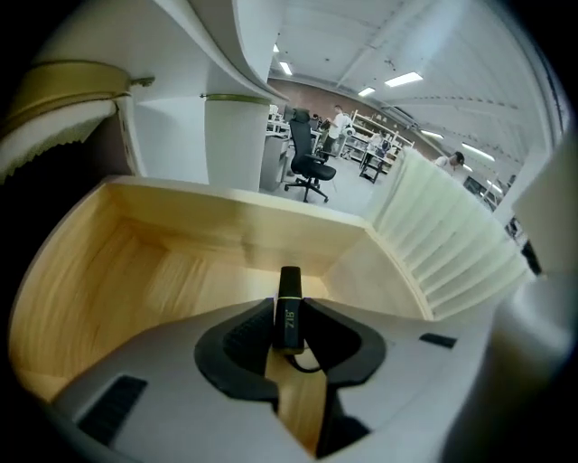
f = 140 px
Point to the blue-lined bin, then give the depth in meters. I can't tell, because I don't see any blue-lined bin.
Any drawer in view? Yes
